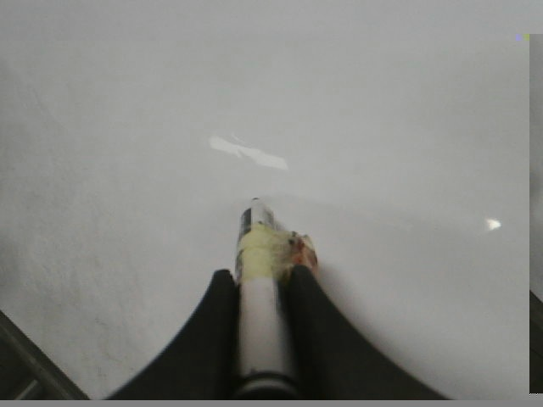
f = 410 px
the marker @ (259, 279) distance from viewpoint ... 0.112 metres
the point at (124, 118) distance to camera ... 0.284 metres
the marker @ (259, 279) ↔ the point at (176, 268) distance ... 0.149 metres
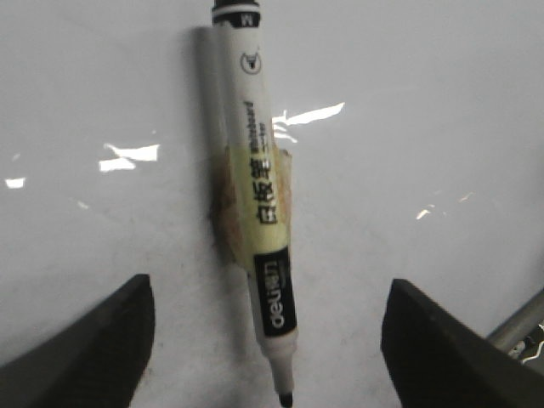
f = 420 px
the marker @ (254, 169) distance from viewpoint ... 0.124 metres
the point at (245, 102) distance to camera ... 0.122 metres
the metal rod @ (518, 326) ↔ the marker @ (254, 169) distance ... 0.241 metres
